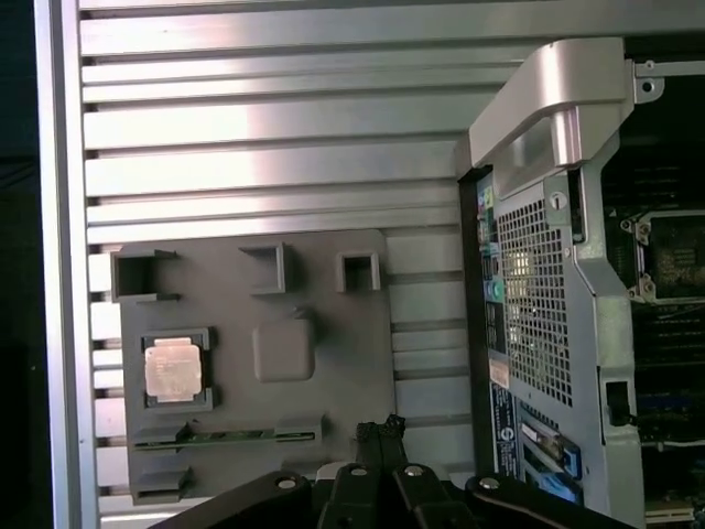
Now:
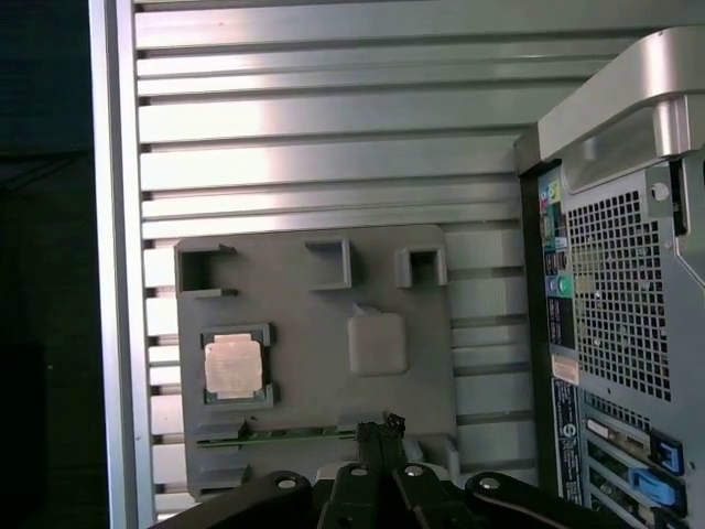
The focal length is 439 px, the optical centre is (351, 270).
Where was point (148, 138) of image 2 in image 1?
[93, 144]
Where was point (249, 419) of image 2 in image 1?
[191, 421]
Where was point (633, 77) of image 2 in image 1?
[532, 87]
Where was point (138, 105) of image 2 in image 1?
[83, 111]
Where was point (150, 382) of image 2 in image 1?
[94, 386]
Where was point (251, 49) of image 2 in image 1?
[196, 55]
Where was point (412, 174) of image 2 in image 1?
[354, 180]
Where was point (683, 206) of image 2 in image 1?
[582, 214]
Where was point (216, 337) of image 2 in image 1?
[156, 341]
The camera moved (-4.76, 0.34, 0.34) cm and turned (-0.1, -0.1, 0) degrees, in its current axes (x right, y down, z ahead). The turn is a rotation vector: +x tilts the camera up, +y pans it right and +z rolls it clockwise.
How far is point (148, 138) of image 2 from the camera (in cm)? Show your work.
Same point in image 1: (93, 144)
Lens distortion: small
Without the rotation = (93, 144) rotated by (0.1, 0.1, 0) degrees = (94, 143)
Parallax in x = 94 - 148 = -54 px
Pixels from centre = 94 - 351 = -257 px
Depth = (focal length * move right - pixels from centre * move ahead) / parallax = (439 * (-4.76) - (-257) * 0.34) / (-54) = (-2089.64 - (-87.38)) / (-54) = -2002.26 / (-54) = 37.1 cm
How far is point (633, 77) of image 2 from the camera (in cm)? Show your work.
Same point in image 1: (532, 87)
Lens distortion: small
Without the rotation = (532, 87) rotated by (0.1, 0.1, 0) degrees = (533, 86)
Parallax in x = 533 - 633 = -100 px
Pixels from centre = 533 - 351 = 182 px
Depth = (focal length * move right - pixels from centre * move ahead) / parallax = (439 * (-4.76) - 182 * 0.34) / (-100) = (-2089.64 - 61.88) / (-100) = -2151.52 / (-100) = 21.5 cm
